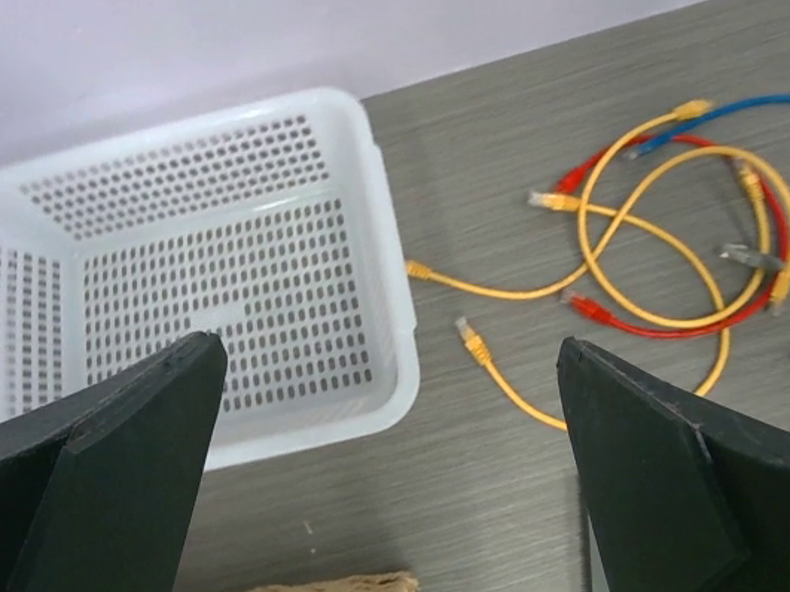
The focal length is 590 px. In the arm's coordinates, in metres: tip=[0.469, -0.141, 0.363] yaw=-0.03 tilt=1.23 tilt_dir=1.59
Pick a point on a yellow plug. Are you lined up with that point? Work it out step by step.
Yellow plug: at (472, 341)
Spot straight below the gripper: (451, 444)
Gap right in the picture ≈ 0.021 m
Gap up in the picture ≈ 0.081 m
Picture right, in the arm's axes = (cos(yaw), sin(yaw)) = (cos(-0.03), sin(-0.03)) = (1.000, -0.030)
Picture up, in the arm's axes = (-sin(yaw), cos(yaw)) = (0.030, 1.000)
Move = gap right × picture right + gap up × picture up = 0.021 × (1.000, -0.030) + 0.081 × (0.030, 1.000) = (0.023, 0.080) m
New position = tip + move = (0.469, -0.141) + (0.023, 0.080) = (0.492, -0.061) m
Length of the move = √(0.023² + 0.080²) = 0.083 m
Lined up (within 0.02 m)? 0.083 ≥ 0.02, so no
